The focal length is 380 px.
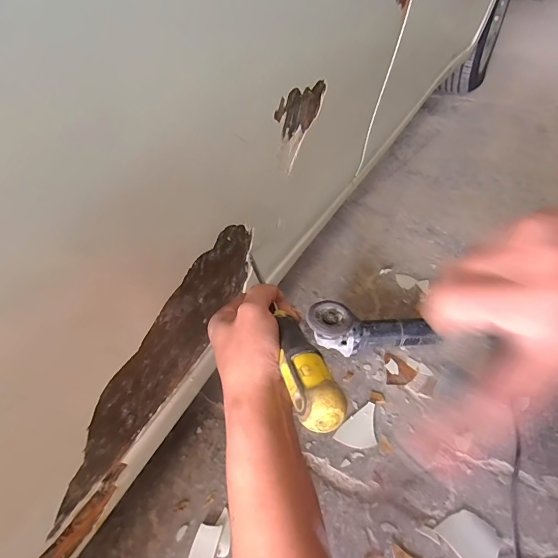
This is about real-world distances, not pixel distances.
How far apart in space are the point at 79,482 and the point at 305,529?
0.186 meters

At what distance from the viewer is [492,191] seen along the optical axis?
119.4 cm

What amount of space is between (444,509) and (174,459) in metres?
0.440

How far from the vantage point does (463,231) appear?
105.6 centimetres

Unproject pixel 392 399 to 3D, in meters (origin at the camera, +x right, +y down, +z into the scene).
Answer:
(0.213, 0.227, 0.716)

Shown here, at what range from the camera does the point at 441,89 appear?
175.0 cm

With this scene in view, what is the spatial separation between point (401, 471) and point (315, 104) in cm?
57.1

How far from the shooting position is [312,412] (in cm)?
23.1

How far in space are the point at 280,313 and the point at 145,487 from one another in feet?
1.585

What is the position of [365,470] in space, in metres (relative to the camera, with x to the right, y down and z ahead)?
(0.142, 0.315, 0.625)

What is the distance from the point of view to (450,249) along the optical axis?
40.13 inches

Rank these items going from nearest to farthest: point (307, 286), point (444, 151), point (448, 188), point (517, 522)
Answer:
point (517, 522) → point (307, 286) → point (448, 188) → point (444, 151)

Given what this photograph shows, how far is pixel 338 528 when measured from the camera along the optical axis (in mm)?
567

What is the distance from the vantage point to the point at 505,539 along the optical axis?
1.830 feet

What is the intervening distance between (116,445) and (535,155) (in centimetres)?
164.1

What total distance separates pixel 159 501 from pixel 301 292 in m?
0.516

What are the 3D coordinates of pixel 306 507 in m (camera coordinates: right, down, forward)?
(0.018, 0.148, 0.246)

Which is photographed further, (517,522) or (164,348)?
(517,522)

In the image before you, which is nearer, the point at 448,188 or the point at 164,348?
the point at 164,348

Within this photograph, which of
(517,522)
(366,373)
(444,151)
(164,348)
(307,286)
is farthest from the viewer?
(444,151)

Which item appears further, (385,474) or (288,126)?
(385,474)

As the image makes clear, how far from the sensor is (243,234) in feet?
1.300

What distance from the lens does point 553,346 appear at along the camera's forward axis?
0.176m
